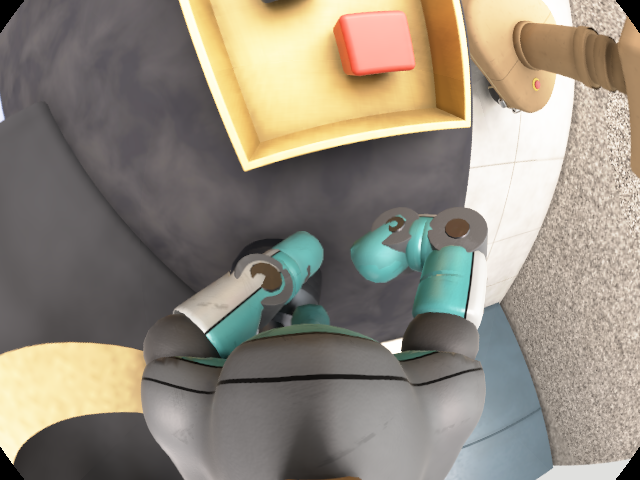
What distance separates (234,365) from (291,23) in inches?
5.13

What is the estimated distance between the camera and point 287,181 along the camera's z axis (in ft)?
0.459

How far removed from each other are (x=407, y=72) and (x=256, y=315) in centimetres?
13.2

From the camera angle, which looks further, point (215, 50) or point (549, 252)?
point (549, 252)

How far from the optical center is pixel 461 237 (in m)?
0.067

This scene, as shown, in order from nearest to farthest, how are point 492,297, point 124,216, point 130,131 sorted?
point 130,131 → point 124,216 → point 492,297

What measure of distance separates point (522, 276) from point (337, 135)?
233.2 centimetres

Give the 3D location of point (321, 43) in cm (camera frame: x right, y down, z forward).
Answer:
(0.1, -9.5, 8.3)

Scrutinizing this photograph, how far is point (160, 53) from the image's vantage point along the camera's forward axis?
75 millimetres

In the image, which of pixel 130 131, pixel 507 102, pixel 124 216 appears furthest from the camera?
pixel 507 102

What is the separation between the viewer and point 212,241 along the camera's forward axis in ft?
0.556

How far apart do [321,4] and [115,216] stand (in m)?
0.208

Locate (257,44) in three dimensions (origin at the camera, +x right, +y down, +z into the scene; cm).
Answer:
(-3.0, -9.5, 8.0)

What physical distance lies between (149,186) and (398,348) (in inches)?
15.16

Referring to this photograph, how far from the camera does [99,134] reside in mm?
97

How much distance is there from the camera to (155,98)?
0.305 feet

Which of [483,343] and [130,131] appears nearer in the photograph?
[130,131]

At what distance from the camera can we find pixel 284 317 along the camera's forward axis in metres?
0.142

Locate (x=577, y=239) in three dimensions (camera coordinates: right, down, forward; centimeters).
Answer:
(167.6, -0.3, 80.7)

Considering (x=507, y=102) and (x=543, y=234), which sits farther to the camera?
(x=543, y=234)

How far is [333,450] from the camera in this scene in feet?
0.065

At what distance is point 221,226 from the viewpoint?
0.160 m

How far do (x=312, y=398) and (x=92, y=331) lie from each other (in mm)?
184
